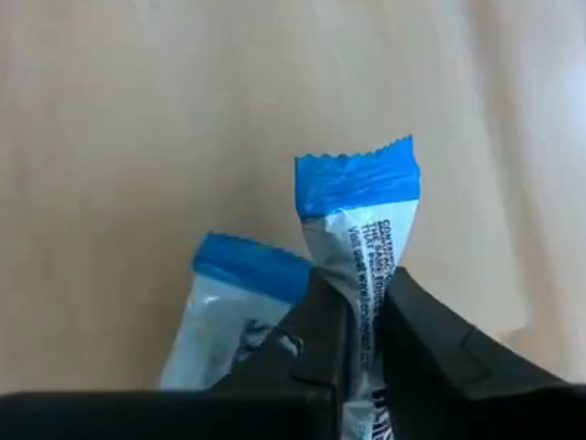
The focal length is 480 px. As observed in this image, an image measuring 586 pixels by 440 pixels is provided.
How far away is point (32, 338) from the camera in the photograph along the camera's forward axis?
112mm

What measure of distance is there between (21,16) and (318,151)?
0.07m

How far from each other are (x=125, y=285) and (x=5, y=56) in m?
0.06

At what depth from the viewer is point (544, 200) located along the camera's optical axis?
0.455 ft

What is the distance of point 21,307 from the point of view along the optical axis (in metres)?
0.11

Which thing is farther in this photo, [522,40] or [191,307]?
[522,40]

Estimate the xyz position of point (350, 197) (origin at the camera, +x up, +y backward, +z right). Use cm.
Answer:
(0.4, -8.9, 1.1)

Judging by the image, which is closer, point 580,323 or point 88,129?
point 88,129

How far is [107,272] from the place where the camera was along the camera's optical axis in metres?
0.12

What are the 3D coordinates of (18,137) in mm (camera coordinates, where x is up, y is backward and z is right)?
(19, -110, -61)

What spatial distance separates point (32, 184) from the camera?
0.11 meters

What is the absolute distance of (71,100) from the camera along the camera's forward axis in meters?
0.11

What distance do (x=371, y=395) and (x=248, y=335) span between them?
0.105ft

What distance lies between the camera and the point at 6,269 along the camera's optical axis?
111 mm

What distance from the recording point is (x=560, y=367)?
143 millimetres

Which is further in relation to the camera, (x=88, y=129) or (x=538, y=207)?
(x=538, y=207)

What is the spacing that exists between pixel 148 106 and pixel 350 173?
54 millimetres

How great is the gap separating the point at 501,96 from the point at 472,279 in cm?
5.4

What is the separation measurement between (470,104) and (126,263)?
0.331ft

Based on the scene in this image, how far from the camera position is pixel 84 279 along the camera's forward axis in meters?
0.11

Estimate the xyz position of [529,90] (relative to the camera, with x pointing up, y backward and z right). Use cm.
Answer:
(3.8, -13.6, 7.0)
